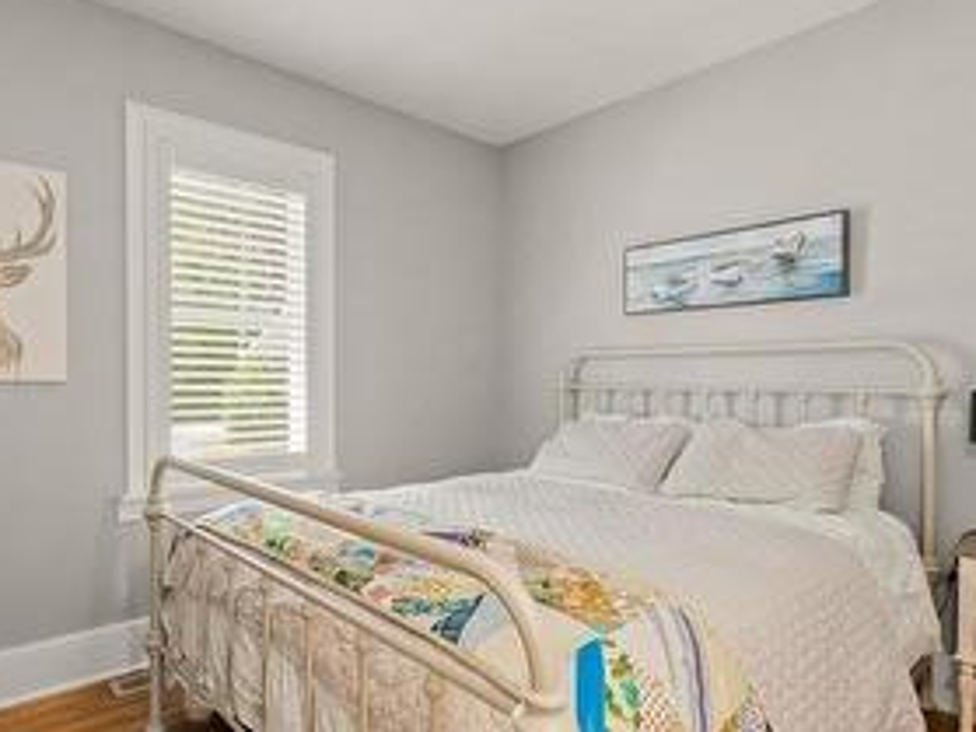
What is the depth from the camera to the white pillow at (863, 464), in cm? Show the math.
Edges: (852, 416), (852, 508)
Physical size across the line of sight ≈ 31.6 cm
Size in pixels = 508 - 416 = 92 px
Focal length ≈ 680 px
Distance = focal length × physical size / size in pixels = 680 × 31.6 / 92 = 233.6 cm
